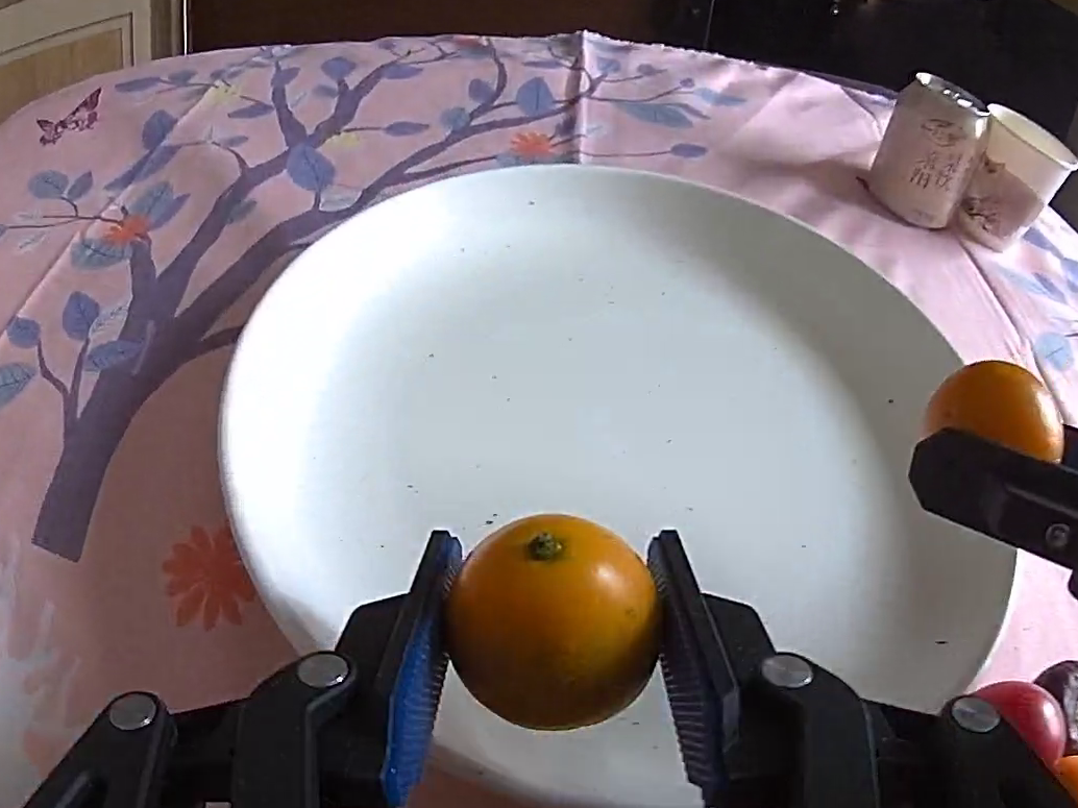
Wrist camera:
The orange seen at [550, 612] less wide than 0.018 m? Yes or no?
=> no
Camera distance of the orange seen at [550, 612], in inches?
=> 3.5
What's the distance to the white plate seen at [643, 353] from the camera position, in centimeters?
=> 23.7
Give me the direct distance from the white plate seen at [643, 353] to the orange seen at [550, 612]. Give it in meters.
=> 0.158
